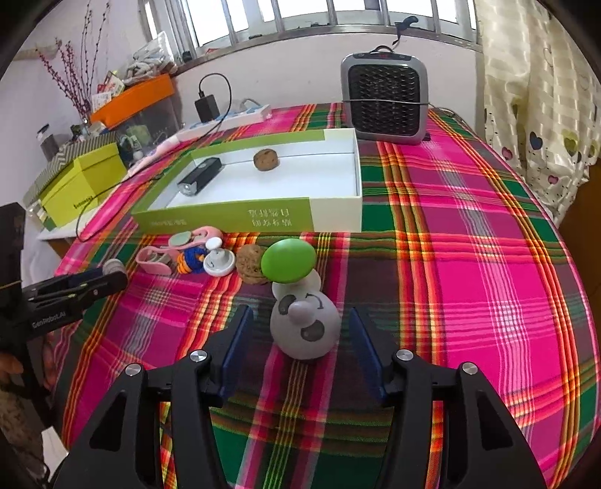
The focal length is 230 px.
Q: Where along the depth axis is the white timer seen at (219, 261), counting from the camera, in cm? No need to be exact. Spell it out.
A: Sixteen centimetres
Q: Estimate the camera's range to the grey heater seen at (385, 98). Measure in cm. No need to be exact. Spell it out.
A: Twenty-three centimetres
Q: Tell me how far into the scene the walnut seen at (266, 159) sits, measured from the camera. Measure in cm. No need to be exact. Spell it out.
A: Twenty-six centimetres
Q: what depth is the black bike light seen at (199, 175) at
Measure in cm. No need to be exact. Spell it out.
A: Twenty-six centimetres
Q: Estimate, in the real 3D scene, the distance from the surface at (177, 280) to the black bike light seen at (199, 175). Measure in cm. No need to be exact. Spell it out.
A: Fifteen centimetres
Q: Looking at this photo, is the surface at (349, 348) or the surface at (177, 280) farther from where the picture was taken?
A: The surface at (177, 280)
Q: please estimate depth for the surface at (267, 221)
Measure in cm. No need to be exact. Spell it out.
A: Nineteen centimetres
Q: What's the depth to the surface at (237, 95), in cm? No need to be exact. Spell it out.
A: Fifty-five centimetres
